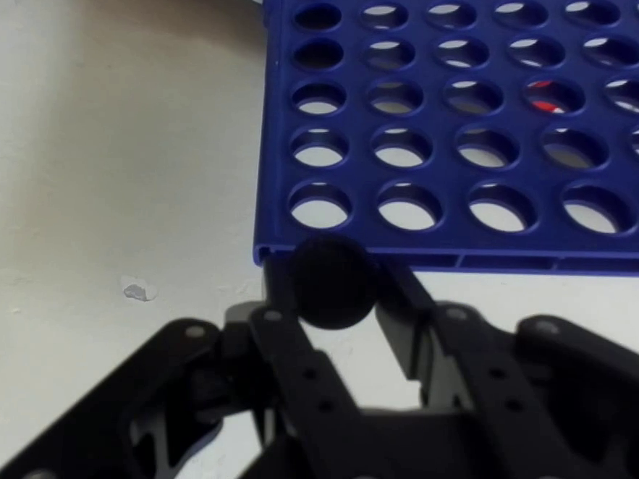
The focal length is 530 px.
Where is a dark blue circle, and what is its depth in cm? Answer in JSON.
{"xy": [333, 282], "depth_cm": 16.5}
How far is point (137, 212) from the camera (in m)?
0.318
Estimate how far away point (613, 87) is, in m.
0.244
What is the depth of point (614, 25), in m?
0.261
